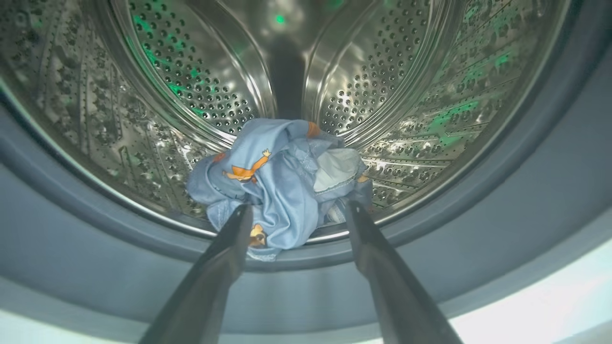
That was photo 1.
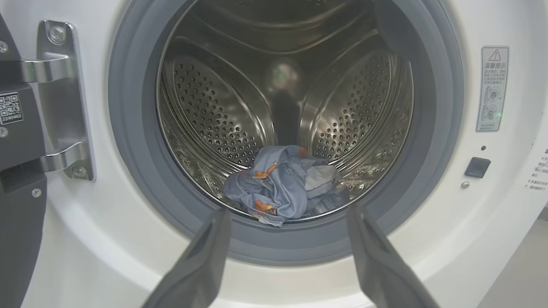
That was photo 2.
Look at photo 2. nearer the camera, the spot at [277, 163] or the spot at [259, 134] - the spot at [277, 163]
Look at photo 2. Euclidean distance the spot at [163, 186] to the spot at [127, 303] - 161 millimetres
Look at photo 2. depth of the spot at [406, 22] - 228 millimetres
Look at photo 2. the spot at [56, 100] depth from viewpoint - 242 millimetres
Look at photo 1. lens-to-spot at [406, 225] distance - 198 millimetres
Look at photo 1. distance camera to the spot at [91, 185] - 155 millimetres
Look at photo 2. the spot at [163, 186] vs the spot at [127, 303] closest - the spot at [163, 186]
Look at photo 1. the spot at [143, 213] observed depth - 182 millimetres
